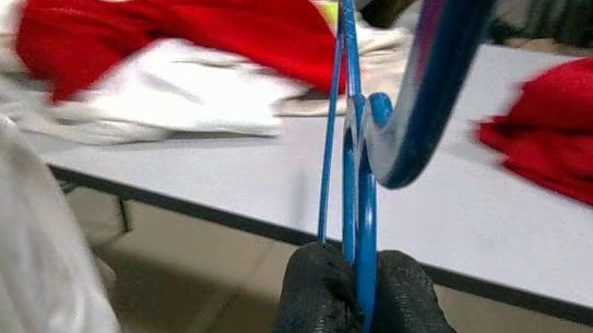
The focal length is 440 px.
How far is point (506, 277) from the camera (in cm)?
29.5
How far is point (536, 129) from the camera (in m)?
0.43
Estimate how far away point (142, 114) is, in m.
0.40
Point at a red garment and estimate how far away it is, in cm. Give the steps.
Pixel: (255, 13)
Edge pixels: (16, 39), (328, 28)
Apparent size = sqrt((328 - 16)^2 + (39 - 28)^2) = 312 px
Physical size: about 31.3 cm
Distance from the camera = focal length * physical size / apparent size = 440 * 31.3 / 312 = 44.1 cm
